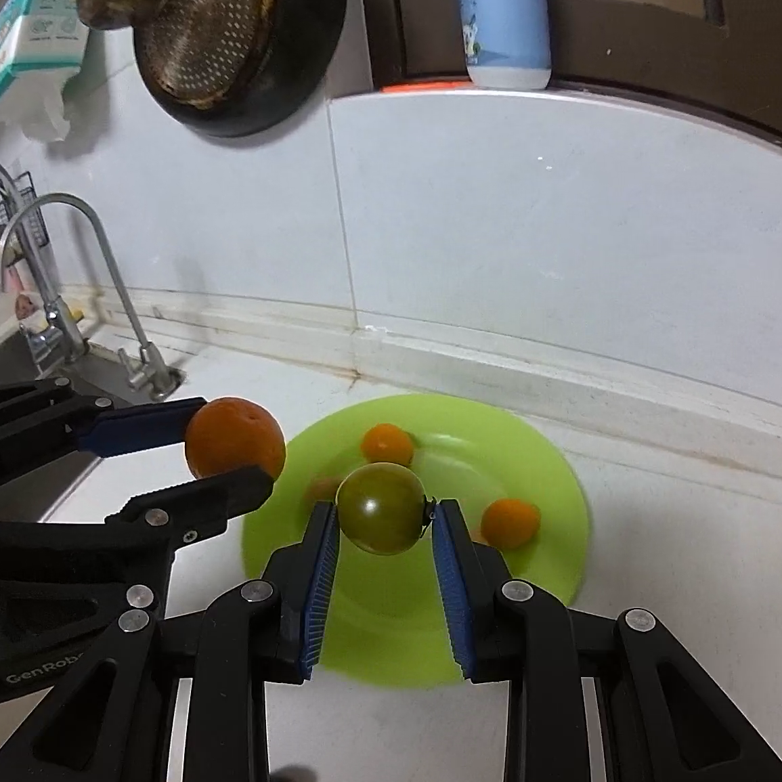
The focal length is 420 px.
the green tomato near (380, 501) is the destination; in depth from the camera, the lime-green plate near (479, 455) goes closer
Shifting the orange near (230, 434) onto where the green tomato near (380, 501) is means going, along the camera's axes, 5.5 cm to the right, 1.6 cm down and 2.9 cm back.
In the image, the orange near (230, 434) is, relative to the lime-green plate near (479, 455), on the left.
